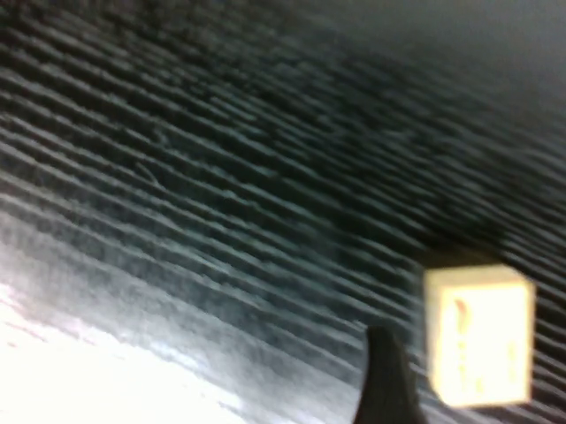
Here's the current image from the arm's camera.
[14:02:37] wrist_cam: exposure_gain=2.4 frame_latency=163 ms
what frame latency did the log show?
163 ms
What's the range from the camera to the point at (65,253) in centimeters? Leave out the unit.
14.5
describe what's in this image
A blurry close-up of a dark, ridged surface with a pale cream block-like object at the lower right, a dark shape beside it and bright glare at the lower left.
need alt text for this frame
A pale block-like object on a dark grooved surface, out of focus.
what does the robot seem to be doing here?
Possibly reaching for a small object
